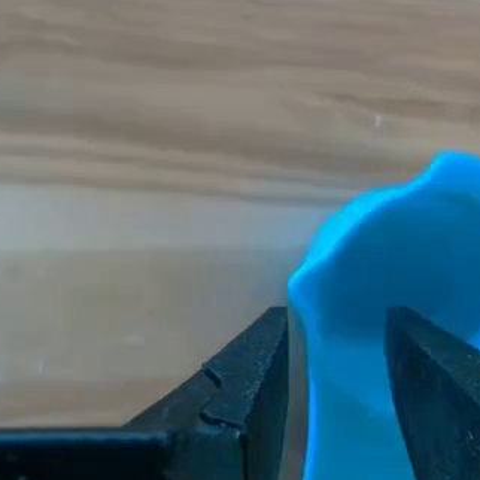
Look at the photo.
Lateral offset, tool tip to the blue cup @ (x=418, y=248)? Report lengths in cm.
2.0 centimetres to the right.
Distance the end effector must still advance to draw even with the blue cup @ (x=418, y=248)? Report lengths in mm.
17 millimetres.
